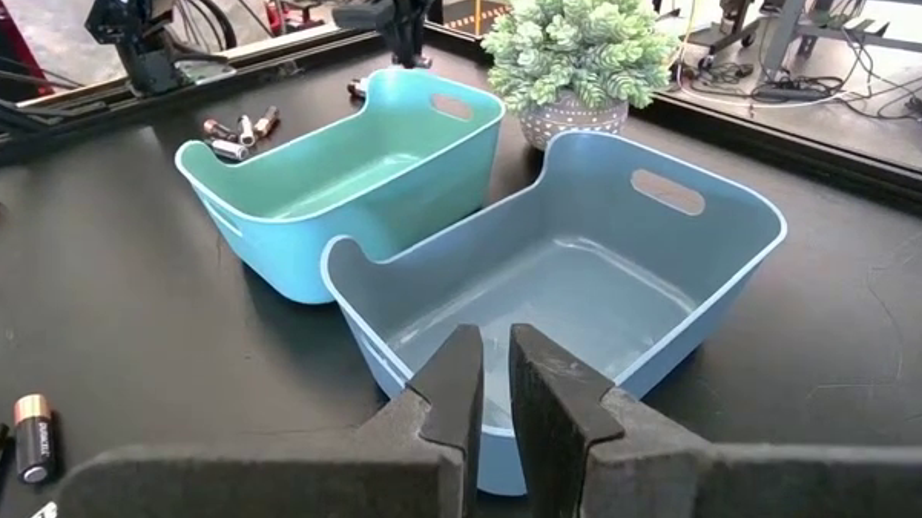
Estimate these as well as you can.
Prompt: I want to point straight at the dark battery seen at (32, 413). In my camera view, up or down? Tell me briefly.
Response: Down, in its own frame.

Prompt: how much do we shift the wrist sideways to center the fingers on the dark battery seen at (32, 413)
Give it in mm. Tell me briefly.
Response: Looks like 221 millimetres left.

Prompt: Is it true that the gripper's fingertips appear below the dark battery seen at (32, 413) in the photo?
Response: No.

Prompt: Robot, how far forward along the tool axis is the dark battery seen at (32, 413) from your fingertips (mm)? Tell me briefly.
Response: Looks like 113 millimetres.

